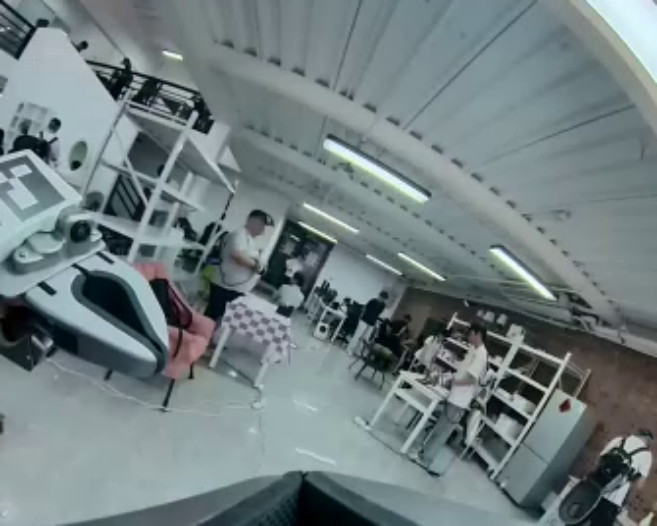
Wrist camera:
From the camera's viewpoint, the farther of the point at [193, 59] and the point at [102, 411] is the point at [193, 59].
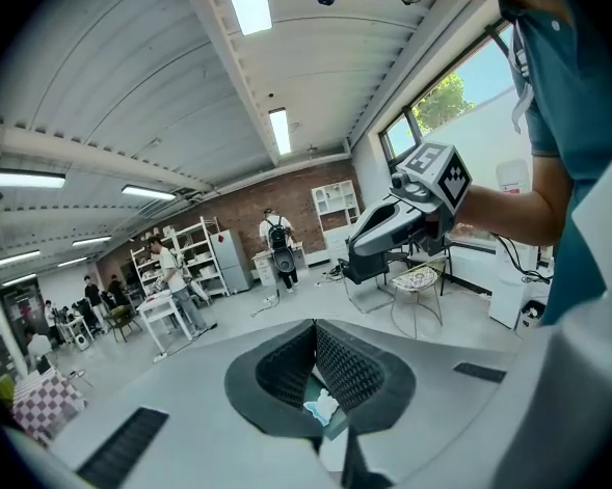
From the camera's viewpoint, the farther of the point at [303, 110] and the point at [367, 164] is the point at [367, 164].
